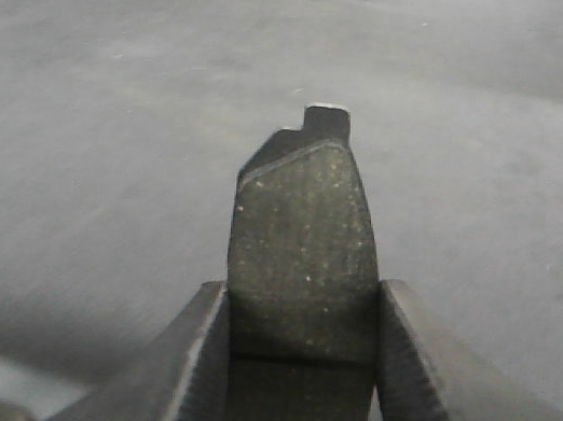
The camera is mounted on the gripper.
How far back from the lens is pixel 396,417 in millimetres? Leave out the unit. 103
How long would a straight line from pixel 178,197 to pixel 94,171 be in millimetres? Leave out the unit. 101
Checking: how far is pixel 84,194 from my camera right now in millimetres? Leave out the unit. 543
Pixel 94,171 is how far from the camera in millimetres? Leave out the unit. 574
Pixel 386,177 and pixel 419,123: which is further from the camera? pixel 419,123
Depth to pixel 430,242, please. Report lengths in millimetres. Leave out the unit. 519
